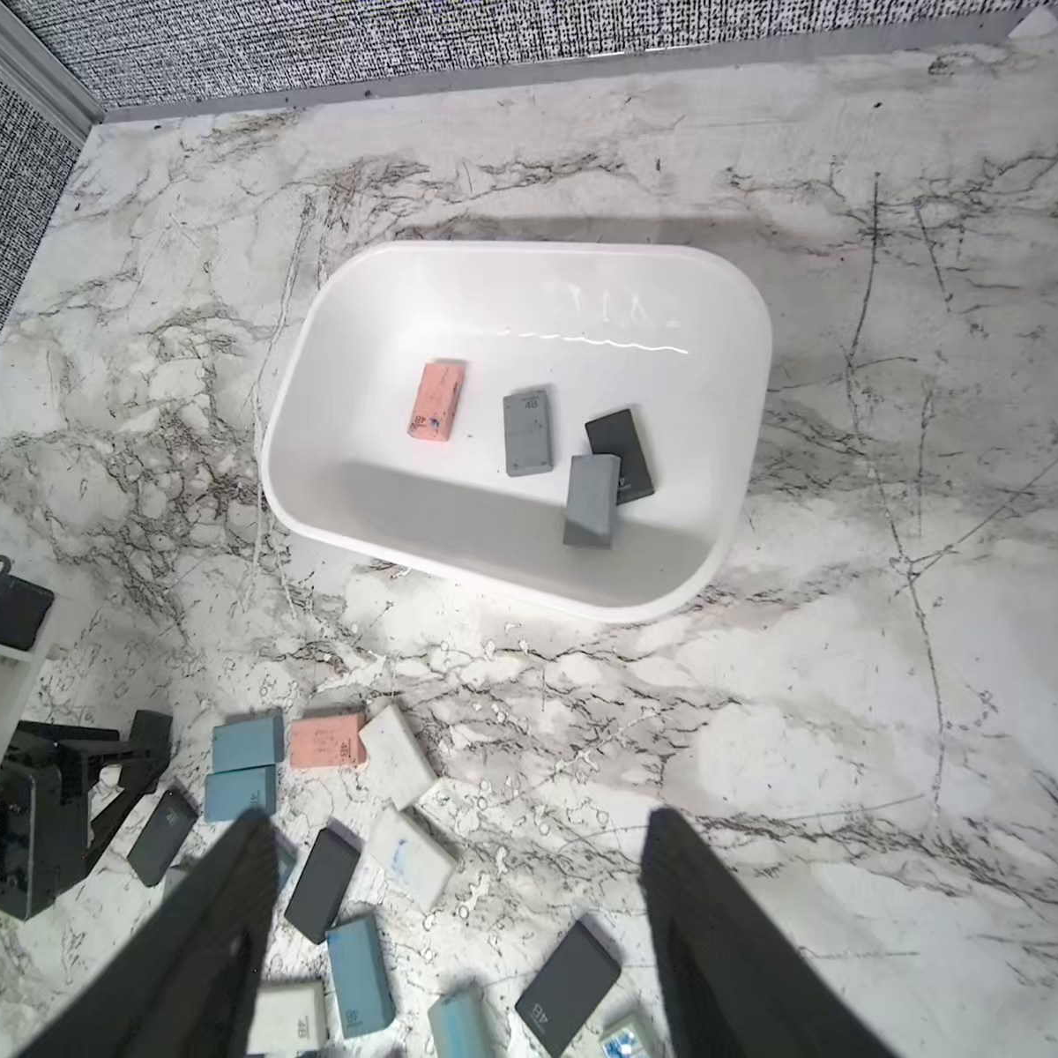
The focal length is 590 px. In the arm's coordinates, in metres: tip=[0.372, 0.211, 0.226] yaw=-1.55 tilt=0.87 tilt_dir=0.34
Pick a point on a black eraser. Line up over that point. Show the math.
Black eraser: at (562, 997)
Spot straight below the gripper: (623, 783)
Gap right in the picture ~ -0.033 m
Gap up in the picture ~ -0.081 m
Picture right, in the arm's axes = (cos(yaw), sin(yaw)) = (cos(-1.55), sin(-1.55)) = (0.021, -1.000)
Picture up, in the arm's axes = (-sin(yaw), cos(yaw)) = (1.000, 0.021)
Move = gap right * picture right + gap up * picture up = -0.033 * (0.021, -1.000) + (-0.081) * (1.000, 0.021) = (-0.082, 0.031) m
Goal = tip + move = (0.372, 0.211) + (-0.082, 0.031) = (0.290, 0.242) m
Length of the move = sqrt((-0.082)**2 + 0.031**2) = 0.088 m
Lined up before the move (within 0.02 m)? 0.088 >= 0.02, so no
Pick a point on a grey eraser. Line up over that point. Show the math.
Grey eraser: at (592, 490)
Spot straight below the gripper: (623, 783)
Gap right in the picture ~ -0.002 m
Gap up in the picture ~ 0.132 m
Picture right, in the arm's axes = (cos(yaw), sin(yaw)) = (cos(-1.55), sin(-1.55)) = (0.021, -1.000)
Picture up, in the arm's axes = (-sin(yaw), cos(yaw)) = (1.000, 0.021)
Move = gap right * picture right + gap up * picture up = -0.002 * (0.021, -1.000) + 0.132 * (1.000, 0.021) = (0.132, 0.005) m
Goal = tip + move = (0.372, 0.211) + (0.132, 0.005) = (0.504, 0.216) m
Length of the move = sqrt(0.132**2 + 0.005**2) = 0.132 m
Lined up before the move (within 0.02 m)? 0.132 >= 0.02, so no
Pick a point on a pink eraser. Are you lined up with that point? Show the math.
Pink eraser: at (439, 387)
Spot straight below the gripper: (623, 783)
Gap right in the picture ~ -0.093 m
Gap up in the picture ~ 0.211 m
Picture right, in the arm's axes = (cos(yaw), sin(yaw)) = (cos(-1.55), sin(-1.55)) = (0.021, -1.000)
Picture up, in the arm's axes = (-sin(yaw), cos(yaw)) = (1.000, 0.021)
Move = gap right * picture right + gap up * picture up = -0.093 * (0.021, -1.000) + 0.211 * (1.000, 0.021) = (0.209, 0.097) m
Goal = tip + move = (0.372, 0.211) + (0.209, 0.097) = (0.581, 0.308) m
Length of the move = sqrt(0.209**2 + 0.097**2) = 0.230 m
Lined up (within 0.02 m)? 0.230 >= 0.02, so no
